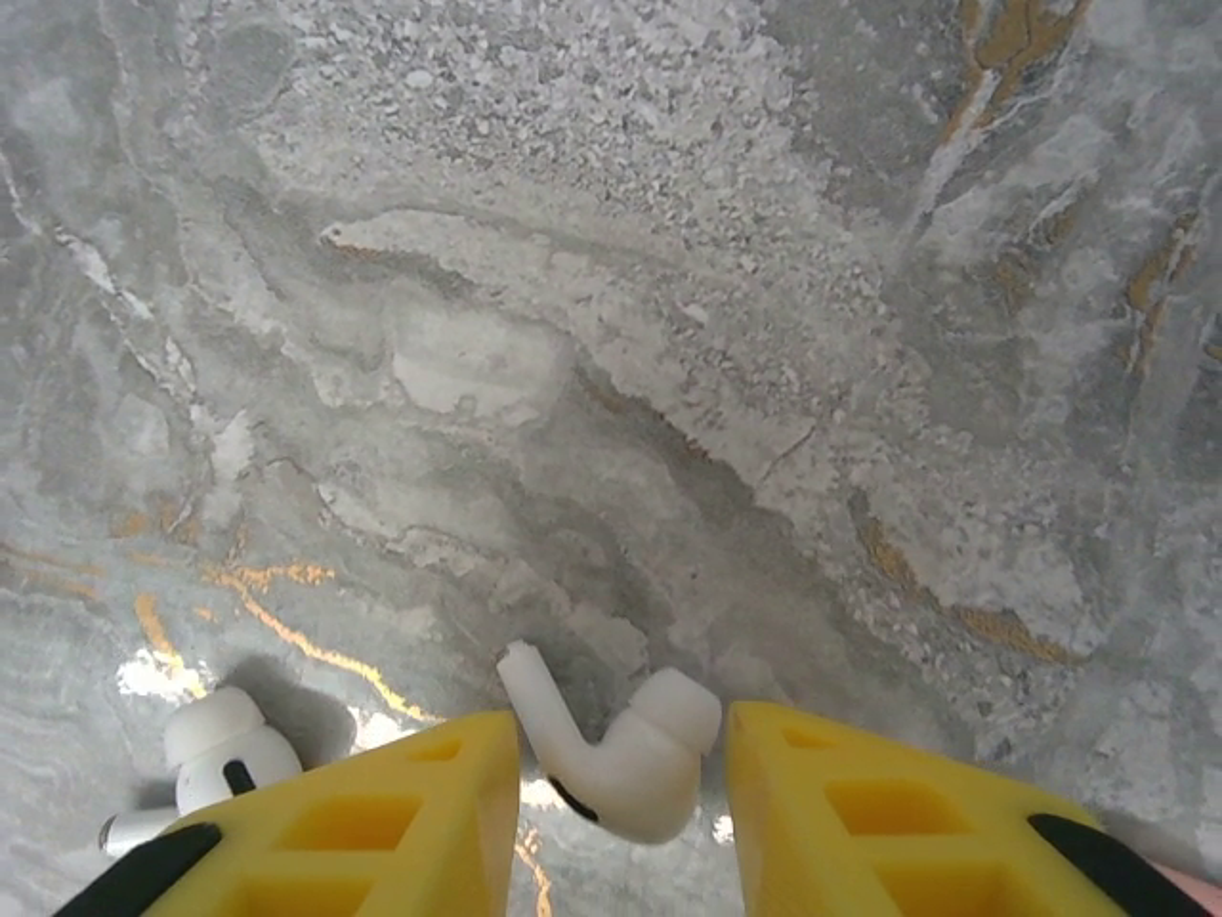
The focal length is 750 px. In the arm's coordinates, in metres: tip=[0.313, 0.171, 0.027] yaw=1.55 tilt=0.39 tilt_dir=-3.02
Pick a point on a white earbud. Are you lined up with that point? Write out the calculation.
White earbud: at (634, 782)
Spot straight below the gripper: (624, 722)
Offset right in the image ~ 0.001 m
Offset up in the image ~ -0.007 m
Image right, in the arm's axes = (cos(yaw), sin(yaw)) = (cos(1.55), sin(1.55)) = (0.021, 1.000)
Image up, in the arm's axes = (-sin(yaw), cos(yaw)) = (-1.000, 0.021)
Move = offset right * image right + offset up * image up = 0.001 * (0.021, 1.000) + (-0.007) * (-1.000, 0.021) = (0.007, 0.001) m
Goal = tip + move = (0.313, 0.171) + (0.007, 0.001) = (0.320, 0.172) m
Length of the move = sqrt(0.007**2 + 0.001**2) = 0.007 m
Lined up (within 0.02 m)? 0.007 < 0.02, so yes
